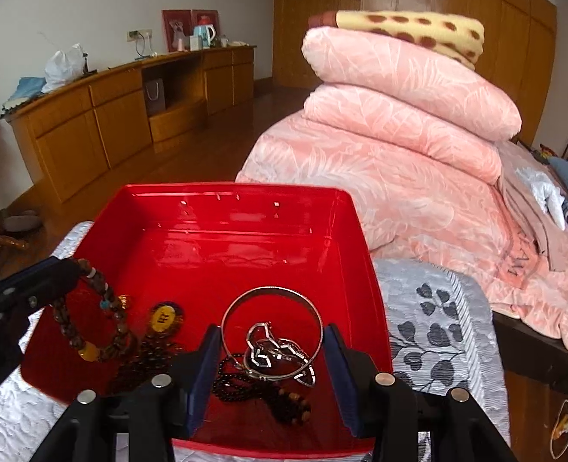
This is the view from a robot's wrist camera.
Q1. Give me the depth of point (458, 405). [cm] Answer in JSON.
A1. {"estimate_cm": 5.4}

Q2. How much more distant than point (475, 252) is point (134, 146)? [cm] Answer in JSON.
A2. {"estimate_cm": 93.1}

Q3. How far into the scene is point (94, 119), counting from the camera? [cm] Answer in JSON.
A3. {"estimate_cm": 107.9}

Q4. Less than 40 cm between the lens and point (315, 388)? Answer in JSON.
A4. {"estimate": true}

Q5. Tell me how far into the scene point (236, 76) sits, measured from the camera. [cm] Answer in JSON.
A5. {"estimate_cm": 213.6}

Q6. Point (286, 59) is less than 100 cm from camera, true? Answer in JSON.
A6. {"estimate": false}

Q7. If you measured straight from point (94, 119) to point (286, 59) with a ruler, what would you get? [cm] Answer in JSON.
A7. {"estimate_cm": 303.1}

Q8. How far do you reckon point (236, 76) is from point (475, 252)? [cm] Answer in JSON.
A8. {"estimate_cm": 237.1}

